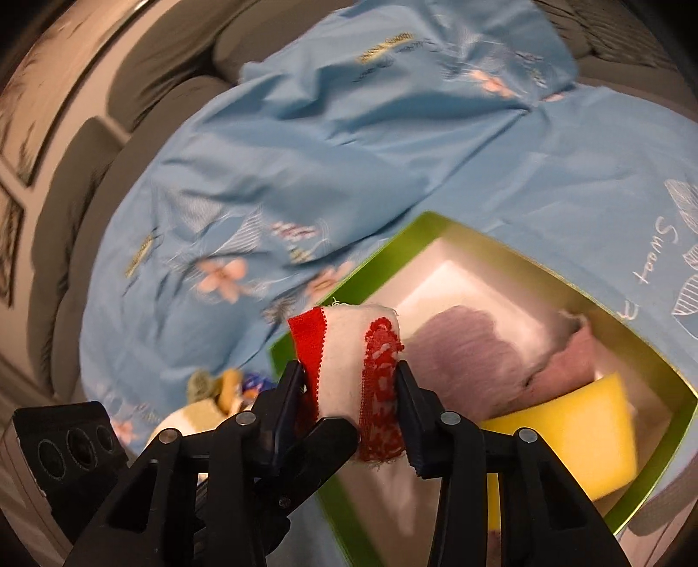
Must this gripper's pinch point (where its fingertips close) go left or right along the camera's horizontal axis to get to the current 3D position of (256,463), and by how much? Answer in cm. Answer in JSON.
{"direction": "left", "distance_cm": 2.7}

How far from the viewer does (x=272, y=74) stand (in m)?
0.29

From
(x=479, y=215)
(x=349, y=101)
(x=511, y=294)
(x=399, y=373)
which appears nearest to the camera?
(x=399, y=373)

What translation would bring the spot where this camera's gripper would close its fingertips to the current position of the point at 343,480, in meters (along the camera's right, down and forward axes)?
(-0.004, 0.096, 0.034)

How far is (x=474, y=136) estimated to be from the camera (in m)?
0.34

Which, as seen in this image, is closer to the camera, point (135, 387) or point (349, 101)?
point (349, 101)

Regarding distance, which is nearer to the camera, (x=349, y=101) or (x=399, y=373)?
(x=399, y=373)

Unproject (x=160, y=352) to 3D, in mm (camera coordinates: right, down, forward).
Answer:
(-356, 104, 418)

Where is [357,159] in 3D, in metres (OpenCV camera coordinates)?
(0.014, -0.196, 0.345)

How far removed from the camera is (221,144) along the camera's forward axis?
11.56 inches

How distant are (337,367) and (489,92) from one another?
1.527ft

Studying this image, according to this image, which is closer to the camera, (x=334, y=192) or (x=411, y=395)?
(x=411, y=395)

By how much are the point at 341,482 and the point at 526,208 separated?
316 millimetres

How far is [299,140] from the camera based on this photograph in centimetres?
33.7

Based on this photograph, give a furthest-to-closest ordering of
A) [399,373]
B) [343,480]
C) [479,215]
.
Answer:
[479,215], [343,480], [399,373]

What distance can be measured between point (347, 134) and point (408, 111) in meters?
0.10

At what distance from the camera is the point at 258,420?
7.8 centimetres

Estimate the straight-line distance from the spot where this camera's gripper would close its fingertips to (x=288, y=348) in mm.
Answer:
132

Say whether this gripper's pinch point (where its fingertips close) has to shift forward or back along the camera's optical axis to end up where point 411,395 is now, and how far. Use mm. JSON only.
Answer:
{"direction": "back", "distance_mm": 36}

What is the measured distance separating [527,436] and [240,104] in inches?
18.13

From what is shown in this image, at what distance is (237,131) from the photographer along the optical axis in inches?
12.10

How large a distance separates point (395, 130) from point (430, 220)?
21.5cm

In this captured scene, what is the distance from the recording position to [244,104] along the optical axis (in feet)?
0.99

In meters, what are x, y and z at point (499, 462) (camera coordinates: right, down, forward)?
(0.048, 0.052, 0.063)

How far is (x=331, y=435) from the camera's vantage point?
3.51 inches

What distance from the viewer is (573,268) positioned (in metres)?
0.17

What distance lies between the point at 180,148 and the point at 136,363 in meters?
0.43
